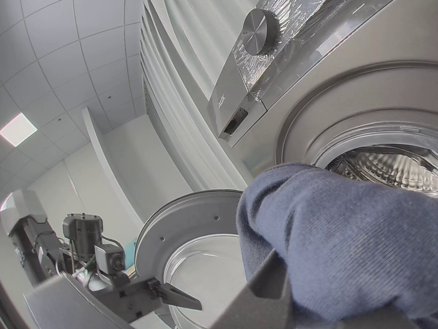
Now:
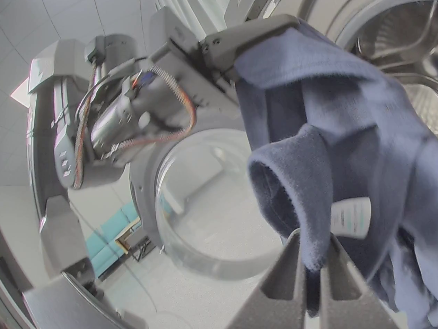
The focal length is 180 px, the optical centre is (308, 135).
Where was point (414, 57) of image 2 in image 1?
hidden
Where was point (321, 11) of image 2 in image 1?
[300, 133]
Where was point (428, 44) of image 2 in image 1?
hidden
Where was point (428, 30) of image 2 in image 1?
hidden
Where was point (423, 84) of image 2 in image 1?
[402, 153]
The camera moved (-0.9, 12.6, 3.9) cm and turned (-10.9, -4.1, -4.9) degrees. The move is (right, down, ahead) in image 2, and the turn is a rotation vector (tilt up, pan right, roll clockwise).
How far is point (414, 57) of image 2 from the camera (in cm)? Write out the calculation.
Same point in image 1: hidden, so can't triangulate
Estimated depth ≈ 41.4 cm
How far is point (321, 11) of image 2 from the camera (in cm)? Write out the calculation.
Same point in image 1: (300, 133)
Lens distortion: too large to triangulate
Estimated depth ≈ 23.1 cm
